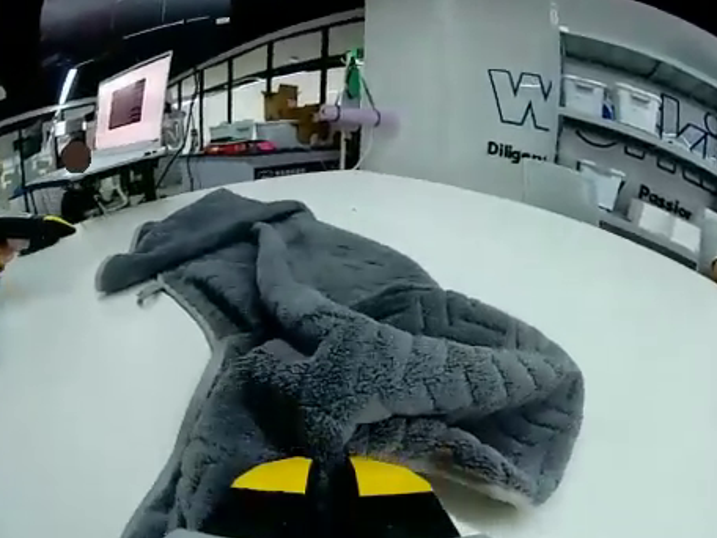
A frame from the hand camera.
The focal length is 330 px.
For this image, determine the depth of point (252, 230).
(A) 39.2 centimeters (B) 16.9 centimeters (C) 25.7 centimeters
(A)
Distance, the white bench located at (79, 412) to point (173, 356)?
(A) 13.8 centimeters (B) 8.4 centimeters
(B)
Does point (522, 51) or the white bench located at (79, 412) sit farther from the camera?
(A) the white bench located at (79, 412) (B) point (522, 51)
(B)
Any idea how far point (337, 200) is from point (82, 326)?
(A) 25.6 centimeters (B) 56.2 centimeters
(B)
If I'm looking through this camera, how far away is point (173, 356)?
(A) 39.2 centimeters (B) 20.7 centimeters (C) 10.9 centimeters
(B)
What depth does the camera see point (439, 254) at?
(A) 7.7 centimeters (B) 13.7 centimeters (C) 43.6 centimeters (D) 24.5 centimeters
(C)
